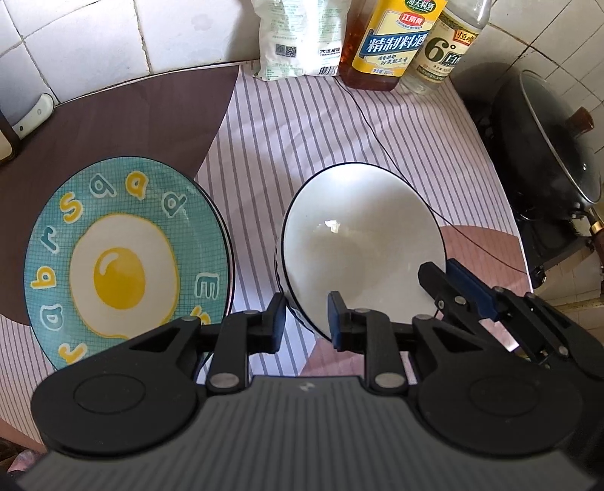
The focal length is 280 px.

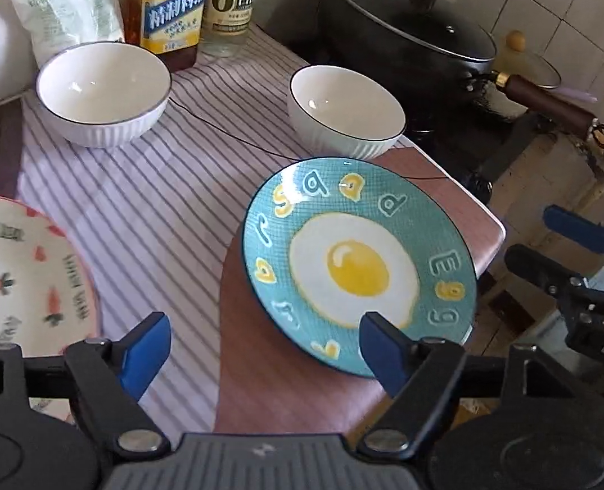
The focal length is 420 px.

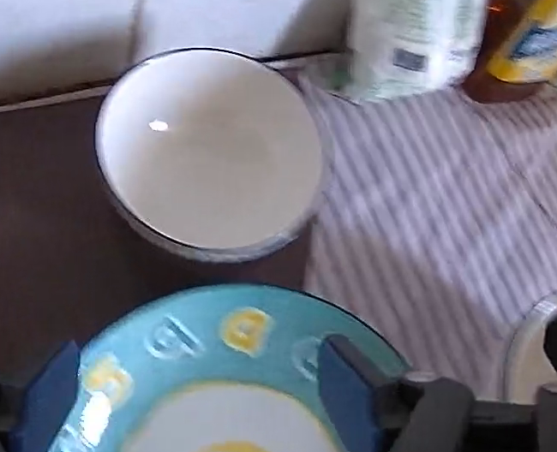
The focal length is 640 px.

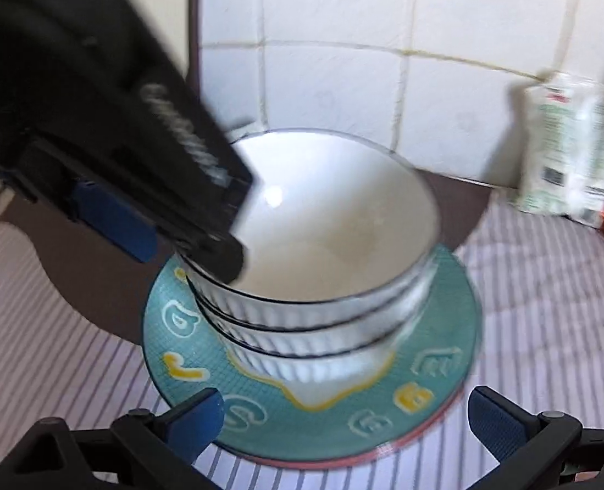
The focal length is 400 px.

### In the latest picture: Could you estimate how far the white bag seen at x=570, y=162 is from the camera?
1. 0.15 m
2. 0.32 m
2

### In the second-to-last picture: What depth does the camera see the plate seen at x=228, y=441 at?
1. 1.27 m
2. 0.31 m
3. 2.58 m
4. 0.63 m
2

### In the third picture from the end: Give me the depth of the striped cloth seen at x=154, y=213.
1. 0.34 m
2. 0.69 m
1

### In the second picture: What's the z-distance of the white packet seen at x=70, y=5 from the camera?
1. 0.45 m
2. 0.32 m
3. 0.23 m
2

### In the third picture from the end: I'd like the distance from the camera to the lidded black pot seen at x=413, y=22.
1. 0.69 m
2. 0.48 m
2

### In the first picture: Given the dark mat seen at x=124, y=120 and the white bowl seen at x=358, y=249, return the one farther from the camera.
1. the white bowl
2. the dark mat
2

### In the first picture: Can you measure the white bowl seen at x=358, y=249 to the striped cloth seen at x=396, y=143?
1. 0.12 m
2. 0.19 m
2

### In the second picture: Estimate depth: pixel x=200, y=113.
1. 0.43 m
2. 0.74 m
1

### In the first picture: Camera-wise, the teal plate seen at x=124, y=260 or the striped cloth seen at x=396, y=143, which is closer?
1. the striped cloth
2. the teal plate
2

